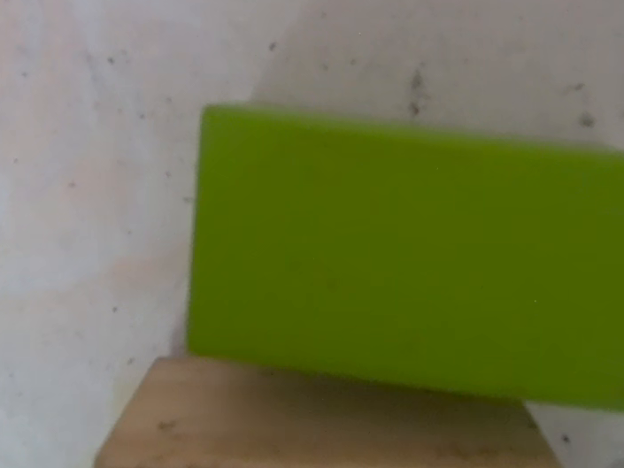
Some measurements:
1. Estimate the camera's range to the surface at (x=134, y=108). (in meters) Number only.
0.10
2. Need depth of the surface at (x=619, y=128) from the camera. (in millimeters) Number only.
94
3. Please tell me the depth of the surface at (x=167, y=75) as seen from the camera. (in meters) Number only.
0.10
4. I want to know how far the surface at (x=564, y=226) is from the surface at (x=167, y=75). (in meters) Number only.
0.06
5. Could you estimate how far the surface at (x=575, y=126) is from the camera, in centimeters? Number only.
9
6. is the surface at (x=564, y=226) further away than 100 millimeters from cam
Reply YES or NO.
NO
